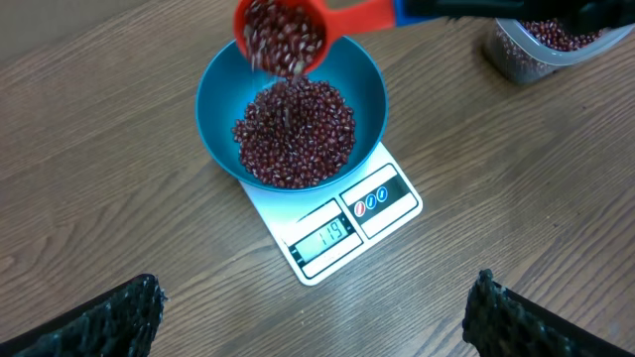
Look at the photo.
The white scale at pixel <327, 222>: nearer than 20 cm to the end effector's fingertips?
(A) Yes (B) No
B

The scoop at pixel <375, 15>: nearer than 20 cm to the end effector's fingertips?
(A) No (B) Yes
B

The blue bowl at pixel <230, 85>: nearer than 43 cm to the end effector's fingertips?
(A) No (B) Yes
B

